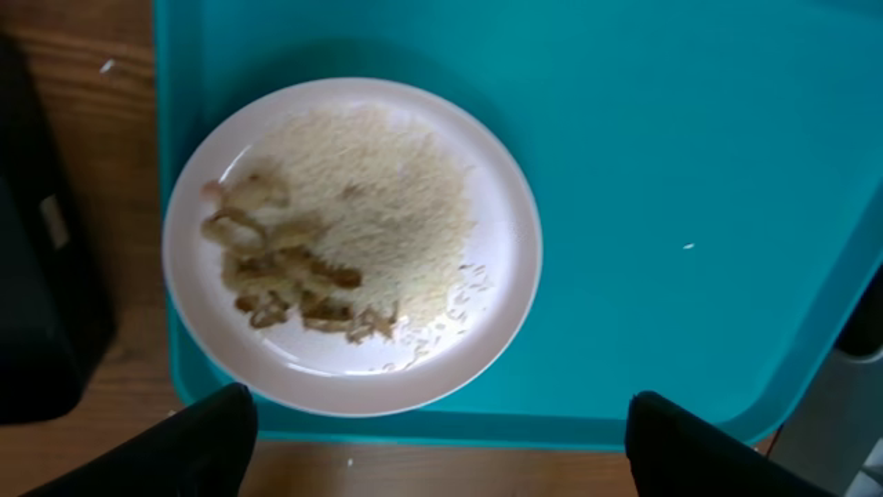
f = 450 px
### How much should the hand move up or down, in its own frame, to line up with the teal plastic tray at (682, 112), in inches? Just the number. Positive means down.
-1.3

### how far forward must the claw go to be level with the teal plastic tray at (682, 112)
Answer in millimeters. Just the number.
171

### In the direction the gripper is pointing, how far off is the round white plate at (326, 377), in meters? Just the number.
0.134

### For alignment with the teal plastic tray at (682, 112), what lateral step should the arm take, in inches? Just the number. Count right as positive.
5.0

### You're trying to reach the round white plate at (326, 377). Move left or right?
left

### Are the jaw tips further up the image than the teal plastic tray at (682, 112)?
no

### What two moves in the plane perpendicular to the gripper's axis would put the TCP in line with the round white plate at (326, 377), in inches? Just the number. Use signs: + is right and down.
-2.7, 4.4

